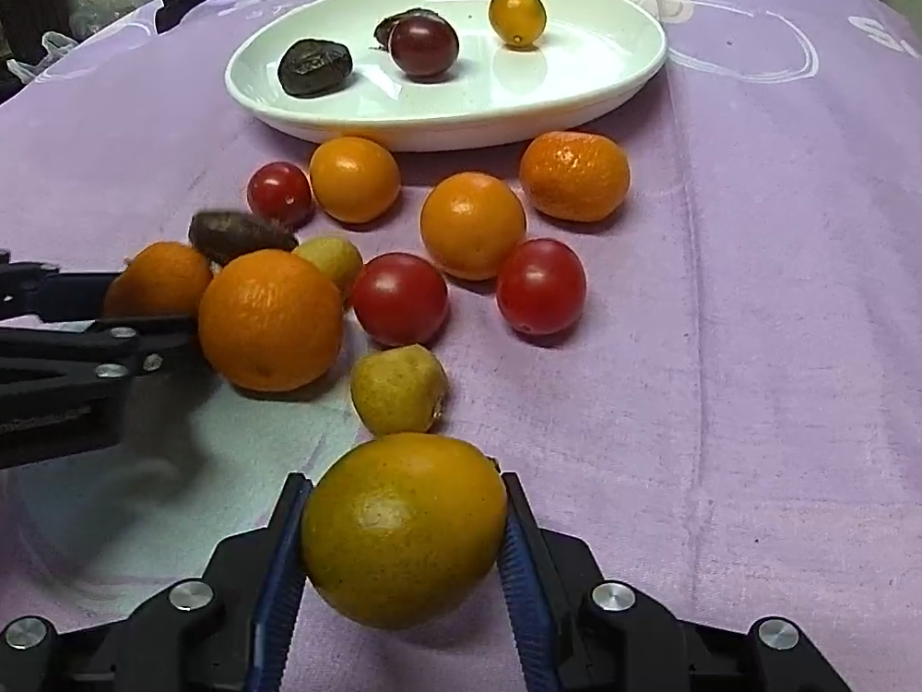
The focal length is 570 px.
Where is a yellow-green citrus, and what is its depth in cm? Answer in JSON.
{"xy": [404, 530], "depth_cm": 9.2}
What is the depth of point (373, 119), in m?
0.217
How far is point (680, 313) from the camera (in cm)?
17.7
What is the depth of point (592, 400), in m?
0.163
